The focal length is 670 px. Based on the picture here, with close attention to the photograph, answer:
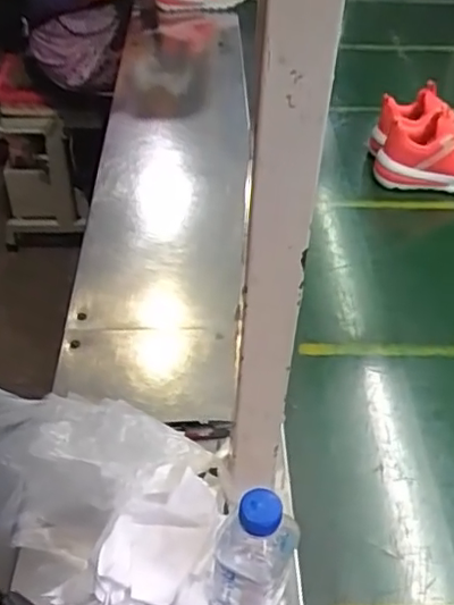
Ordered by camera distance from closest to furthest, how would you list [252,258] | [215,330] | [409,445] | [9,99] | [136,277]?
[252,258]
[409,445]
[215,330]
[136,277]
[9,99]

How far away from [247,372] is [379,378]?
356 millimetres

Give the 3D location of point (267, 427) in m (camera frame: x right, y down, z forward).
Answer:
(0.034, 0.105, 0.551)

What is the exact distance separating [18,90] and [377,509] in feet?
4.744

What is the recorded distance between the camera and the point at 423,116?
1.134 meters

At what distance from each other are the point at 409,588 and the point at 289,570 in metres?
0.130

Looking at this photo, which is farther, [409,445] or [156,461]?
[409,445]

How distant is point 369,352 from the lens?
34.17 inches

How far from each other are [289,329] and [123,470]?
8.81 inches

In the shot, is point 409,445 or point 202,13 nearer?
point 409,445

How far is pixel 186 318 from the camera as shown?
87.3cm

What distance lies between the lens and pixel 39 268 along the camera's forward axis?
1.945 meters

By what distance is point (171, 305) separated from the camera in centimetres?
89.0

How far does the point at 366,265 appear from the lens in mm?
1012

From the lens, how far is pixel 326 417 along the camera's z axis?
0.780m

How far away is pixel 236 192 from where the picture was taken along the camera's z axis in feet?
3.977

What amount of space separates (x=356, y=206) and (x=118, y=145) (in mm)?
446

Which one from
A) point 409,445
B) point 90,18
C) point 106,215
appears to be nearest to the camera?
point 409,445

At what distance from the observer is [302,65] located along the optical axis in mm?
350

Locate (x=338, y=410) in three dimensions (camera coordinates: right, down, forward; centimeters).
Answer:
(13.3, 12.8, 78.5)

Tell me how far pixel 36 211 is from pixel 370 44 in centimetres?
101.1

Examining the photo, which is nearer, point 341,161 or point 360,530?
point 360,530

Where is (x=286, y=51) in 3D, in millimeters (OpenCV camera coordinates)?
(30, -128, 355)
